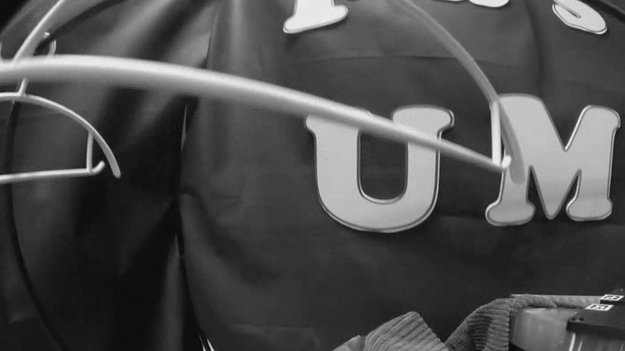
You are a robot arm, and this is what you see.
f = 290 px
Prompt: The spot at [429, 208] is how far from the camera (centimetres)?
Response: 52.4

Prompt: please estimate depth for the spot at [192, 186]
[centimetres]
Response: 70.4

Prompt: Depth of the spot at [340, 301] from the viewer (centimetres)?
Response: 57.8

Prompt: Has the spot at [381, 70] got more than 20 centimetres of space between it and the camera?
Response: Yes

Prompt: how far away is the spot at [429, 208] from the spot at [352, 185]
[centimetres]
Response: 16.5

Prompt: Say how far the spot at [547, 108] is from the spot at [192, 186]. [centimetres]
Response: 84.9

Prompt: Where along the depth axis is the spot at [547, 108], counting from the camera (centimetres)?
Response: 43.5

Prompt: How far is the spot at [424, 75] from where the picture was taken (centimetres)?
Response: 53.0

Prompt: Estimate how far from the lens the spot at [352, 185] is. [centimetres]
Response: 58.8

